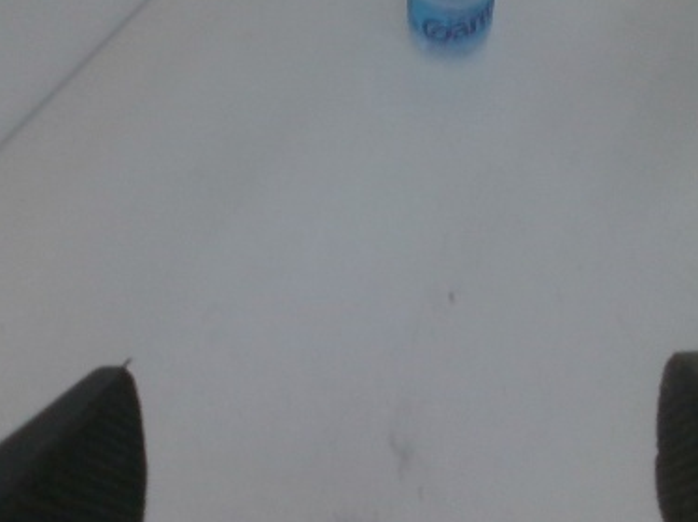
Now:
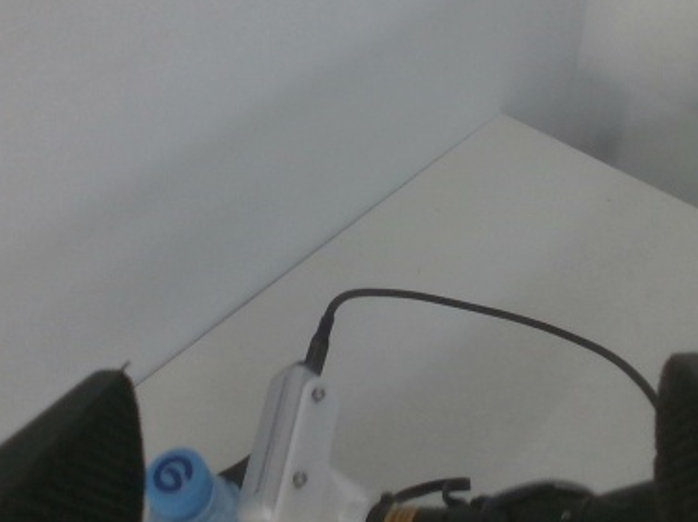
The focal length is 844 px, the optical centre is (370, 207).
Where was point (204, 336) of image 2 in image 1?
[45, 112]
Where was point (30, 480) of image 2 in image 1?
on the gripper
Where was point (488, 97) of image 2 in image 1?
out of view
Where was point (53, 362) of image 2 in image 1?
out of view
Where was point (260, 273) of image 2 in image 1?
[92, 35]
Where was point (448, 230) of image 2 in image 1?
out of view
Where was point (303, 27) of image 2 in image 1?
out of view
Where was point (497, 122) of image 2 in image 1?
out of view
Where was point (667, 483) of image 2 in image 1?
on the gripper
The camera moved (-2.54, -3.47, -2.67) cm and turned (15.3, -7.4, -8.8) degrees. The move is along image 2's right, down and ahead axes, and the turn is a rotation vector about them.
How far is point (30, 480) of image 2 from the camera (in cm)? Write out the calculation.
Same point in image 1: it moves with the camera, so can't triangulate
Estimated depth ≈ 8.7 cm
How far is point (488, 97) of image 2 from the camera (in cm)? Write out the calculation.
Same point in image 1: out of view, so can't triangulate
Estimated depth ≈ 87.2 cm
